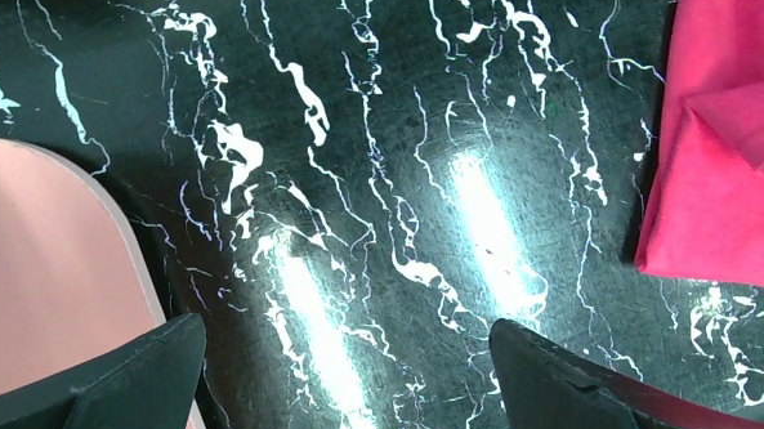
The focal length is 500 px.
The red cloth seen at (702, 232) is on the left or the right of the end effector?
Right
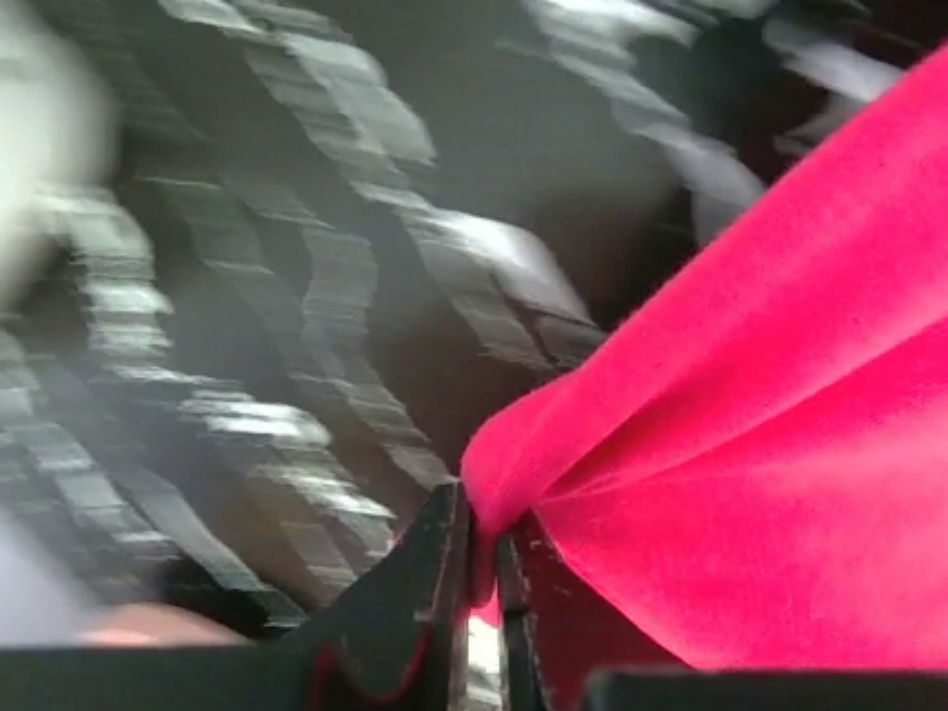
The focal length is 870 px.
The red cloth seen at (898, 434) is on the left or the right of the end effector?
Right
